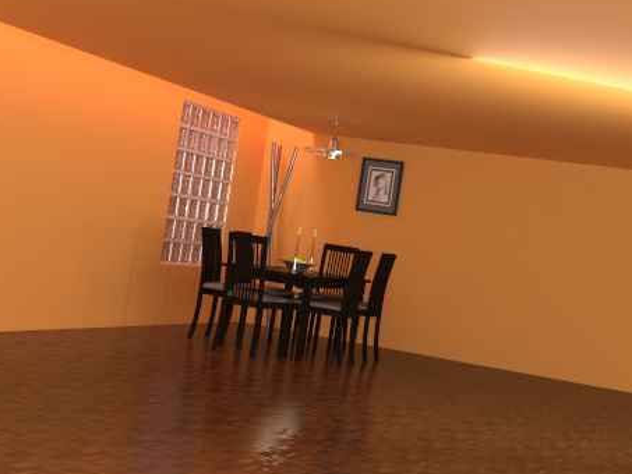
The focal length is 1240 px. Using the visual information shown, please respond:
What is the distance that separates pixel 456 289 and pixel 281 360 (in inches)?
96.5

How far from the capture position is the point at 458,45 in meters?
5.06

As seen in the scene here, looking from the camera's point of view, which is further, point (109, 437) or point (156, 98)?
point (156, 98)

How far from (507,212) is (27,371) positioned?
5129 millimetres

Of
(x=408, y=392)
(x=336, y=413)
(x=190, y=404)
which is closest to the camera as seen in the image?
(x=190, y=404)

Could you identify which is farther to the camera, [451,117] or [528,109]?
[451,117]

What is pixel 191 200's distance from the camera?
966 cm

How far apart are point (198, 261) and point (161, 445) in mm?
5347

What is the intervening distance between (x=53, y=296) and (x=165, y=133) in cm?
171

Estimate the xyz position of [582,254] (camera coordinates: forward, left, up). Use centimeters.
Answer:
(986, -210, -14)

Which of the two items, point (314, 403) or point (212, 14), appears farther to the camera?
point (314, 403)

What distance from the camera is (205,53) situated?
6.43 m

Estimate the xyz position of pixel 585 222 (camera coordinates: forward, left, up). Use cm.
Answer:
(987, -212, 11)

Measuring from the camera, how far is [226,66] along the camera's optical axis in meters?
6.83

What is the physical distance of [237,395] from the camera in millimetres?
6268

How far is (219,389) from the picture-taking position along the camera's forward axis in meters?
6.37

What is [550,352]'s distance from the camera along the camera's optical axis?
9.91m

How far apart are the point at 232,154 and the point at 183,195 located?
0.87 meters

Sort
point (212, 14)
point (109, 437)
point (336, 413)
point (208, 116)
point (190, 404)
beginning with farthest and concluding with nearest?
point (208, 116) > point (336, 413) > point (190, 404) > point (212, 14) > point (109, 437)

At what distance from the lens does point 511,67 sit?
5451 millimetres

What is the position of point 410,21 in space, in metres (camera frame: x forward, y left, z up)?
(4.68, -0.35, 0.81)

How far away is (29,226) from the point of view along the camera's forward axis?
7573mm

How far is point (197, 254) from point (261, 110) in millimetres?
1379
